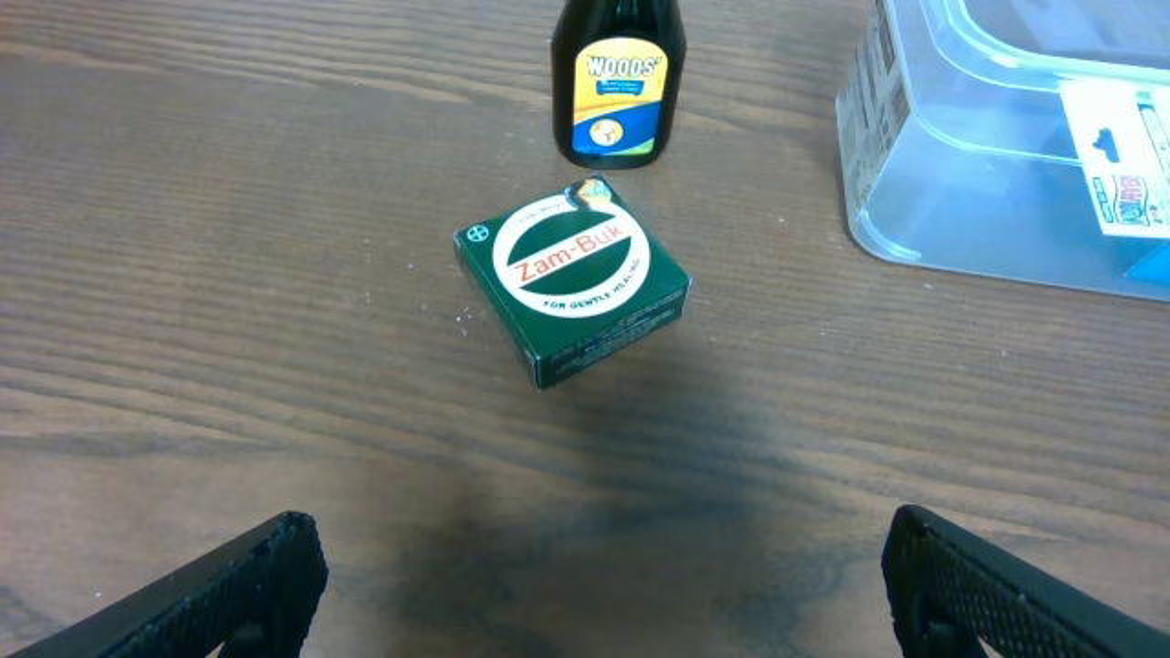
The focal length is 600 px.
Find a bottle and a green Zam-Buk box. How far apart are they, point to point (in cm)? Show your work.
Bottle: at (618, 39), depth ~ 21.9 cm
Green Zam-Buk box: at (582, 282), depth ~ 20.9 cm
Difference in the image plane ~ 9.2 cm
Depth difference = 21.9 - 20.9 = 1.0 cm
Total distance = sqrt(difference in the image plane**2 + depth difference**2) = sqrt(9.2**2 + 1.0**2) = 9.3 cm
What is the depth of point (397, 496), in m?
0.19
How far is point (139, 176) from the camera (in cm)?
26.2
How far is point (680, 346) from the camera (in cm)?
22.5
